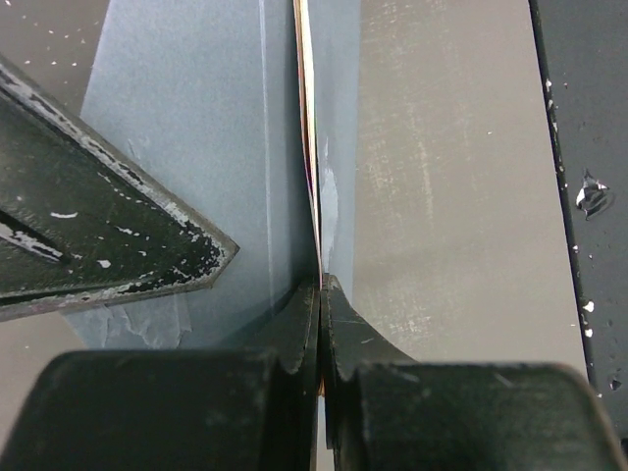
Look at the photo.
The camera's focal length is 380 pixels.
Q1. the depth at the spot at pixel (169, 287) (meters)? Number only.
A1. 0.089

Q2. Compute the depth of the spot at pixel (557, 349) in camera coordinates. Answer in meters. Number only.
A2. 0.236

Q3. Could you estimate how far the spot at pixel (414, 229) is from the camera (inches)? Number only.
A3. 8.8

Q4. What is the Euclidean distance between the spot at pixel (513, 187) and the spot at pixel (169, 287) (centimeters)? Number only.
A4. 19.7

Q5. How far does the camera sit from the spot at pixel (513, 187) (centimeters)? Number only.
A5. 21.6

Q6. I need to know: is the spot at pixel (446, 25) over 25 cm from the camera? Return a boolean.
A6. False

